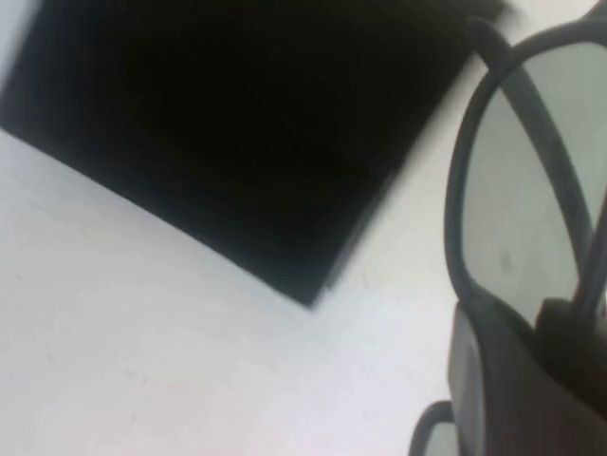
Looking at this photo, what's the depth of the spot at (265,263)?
248 millimeters

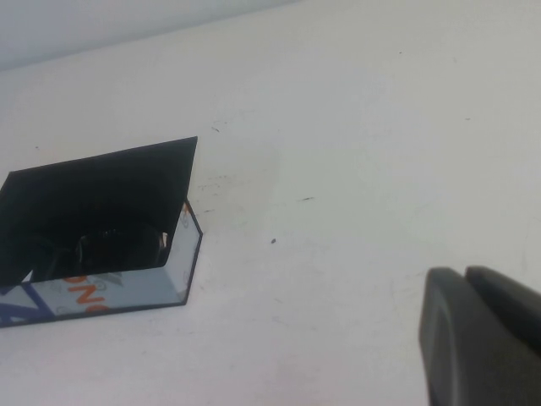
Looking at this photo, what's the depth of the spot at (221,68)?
600 millimeters

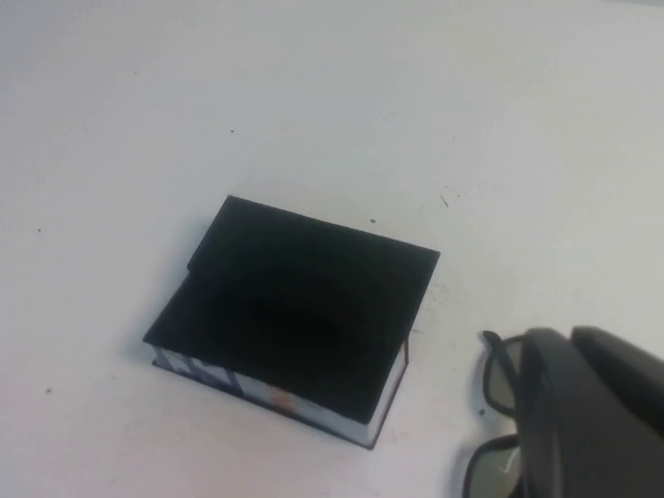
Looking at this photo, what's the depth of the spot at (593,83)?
550 millimeters

